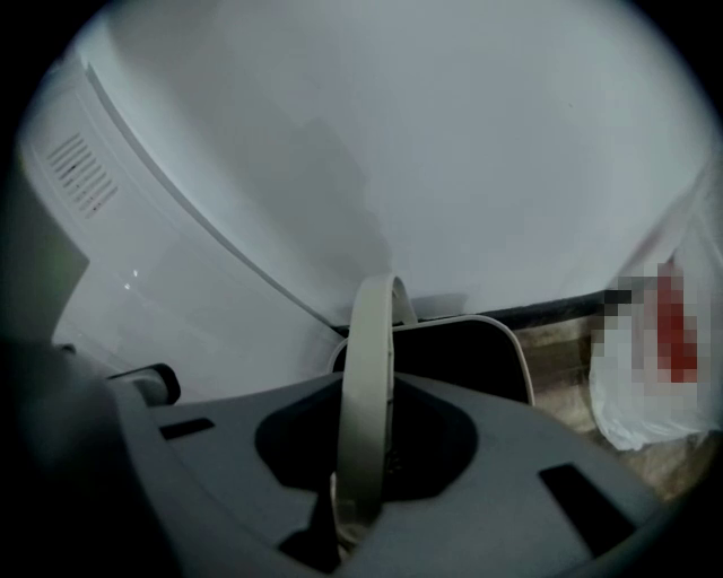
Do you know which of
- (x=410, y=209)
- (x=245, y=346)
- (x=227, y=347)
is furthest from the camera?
(x=245, y=346)

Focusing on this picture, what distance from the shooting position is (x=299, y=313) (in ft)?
1.065

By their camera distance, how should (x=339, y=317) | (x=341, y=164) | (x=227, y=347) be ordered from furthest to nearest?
(x=339, y=317)
(x=227, y=347)
(x=341, y=164)

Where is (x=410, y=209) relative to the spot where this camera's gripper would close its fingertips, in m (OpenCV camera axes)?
(0.049, -0.125, 0.041)

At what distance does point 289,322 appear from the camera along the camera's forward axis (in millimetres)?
300

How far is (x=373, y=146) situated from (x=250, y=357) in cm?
30.7

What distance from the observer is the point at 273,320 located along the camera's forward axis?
0.893ft

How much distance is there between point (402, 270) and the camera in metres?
0.219

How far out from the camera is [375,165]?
120 mm

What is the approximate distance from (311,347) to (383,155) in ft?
1.136

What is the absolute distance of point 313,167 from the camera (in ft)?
0.411

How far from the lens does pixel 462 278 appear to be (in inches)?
8.43

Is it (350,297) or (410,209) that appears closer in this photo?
(410,209)

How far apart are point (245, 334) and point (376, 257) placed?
0.225 m

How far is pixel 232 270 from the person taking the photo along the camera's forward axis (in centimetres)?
21.5

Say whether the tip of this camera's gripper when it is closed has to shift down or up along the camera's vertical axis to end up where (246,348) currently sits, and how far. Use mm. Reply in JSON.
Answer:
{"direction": "down", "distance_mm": 42}

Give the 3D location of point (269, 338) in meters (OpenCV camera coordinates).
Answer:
(-0.163, 0.088, 0.259)

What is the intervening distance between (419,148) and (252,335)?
31.1 centimetres

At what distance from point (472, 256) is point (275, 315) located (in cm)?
31.2

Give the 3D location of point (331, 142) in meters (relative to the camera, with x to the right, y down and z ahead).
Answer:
(-0.027, -0.112, 0.108)

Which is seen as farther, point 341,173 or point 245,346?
point 245,346

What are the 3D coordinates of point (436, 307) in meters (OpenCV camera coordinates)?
(0.124, 0.037, 0.284)

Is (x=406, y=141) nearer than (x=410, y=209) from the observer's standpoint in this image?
Yes

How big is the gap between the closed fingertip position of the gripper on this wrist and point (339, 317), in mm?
261

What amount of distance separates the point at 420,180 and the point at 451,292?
0.582 feet

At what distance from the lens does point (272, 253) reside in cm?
22.1

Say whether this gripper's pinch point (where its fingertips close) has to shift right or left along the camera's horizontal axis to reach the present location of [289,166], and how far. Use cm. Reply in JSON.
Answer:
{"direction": "left", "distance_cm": 6.0}
